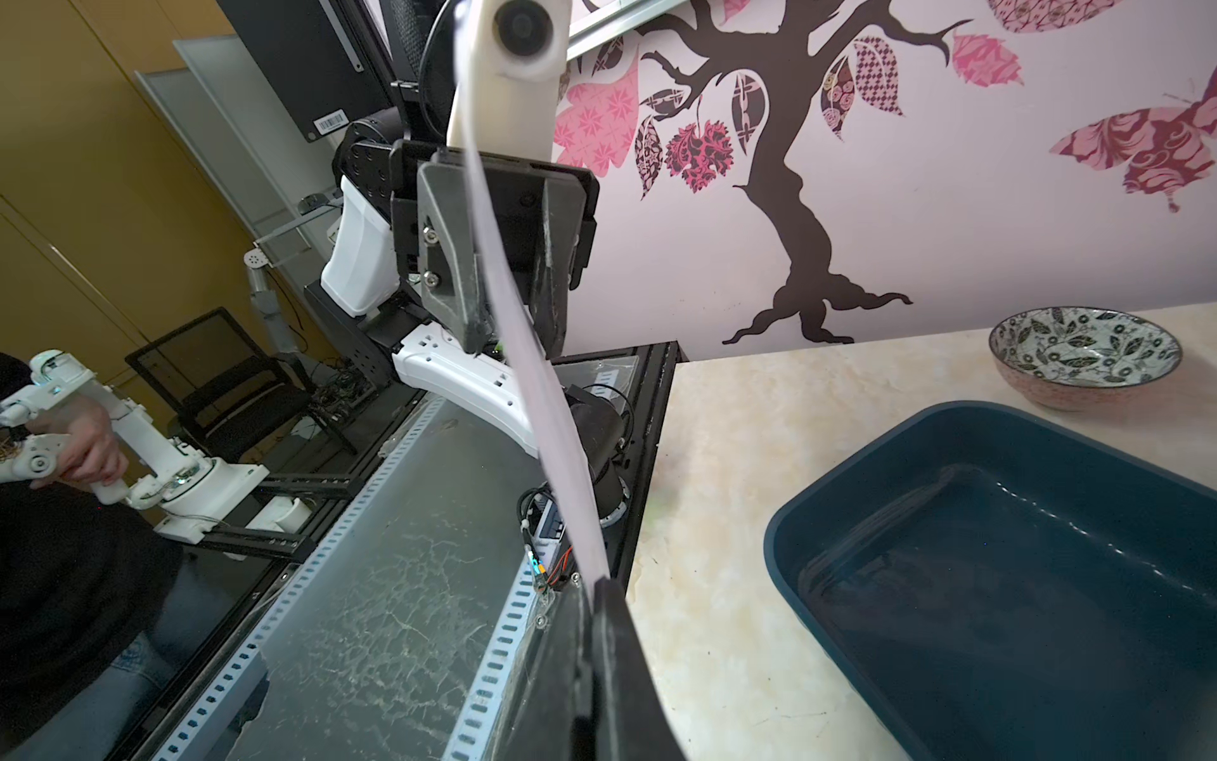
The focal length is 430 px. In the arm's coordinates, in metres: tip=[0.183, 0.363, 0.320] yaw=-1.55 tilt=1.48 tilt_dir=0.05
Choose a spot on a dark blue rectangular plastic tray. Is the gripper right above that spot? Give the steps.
Dark blue rectangular plastic tray: at (995, 564)
Where the gripper would land: (596, 609)
Offset right in the image ≈ 0.236 m
Offset up in the image ≈ 0.150 m
Image right, in the arm's axes = (cos(yaw), sin(yaw)) = (cos(-1.55), sin(-1.55)) = (0.021, -1.000)
Image up, in the arm's axes = (-sin(yaw), cos(yaw)) = (1.000, 0.021)
Move = offset right × image right + offset up × image up = 0.236 × (0.021, -1.000) + 0.150 × (1.000, 0.021) = (0.155, -0.233) m
New position = tip + move = (0.183, 0.363) + (0.155, -0.233) = (0.338, 0.130) m
Distance to move = √(0.155² + (-0.233)²) = 0.280 m
Lined up (within 0.02 m)? 0.280 ≥ 0.02, so no
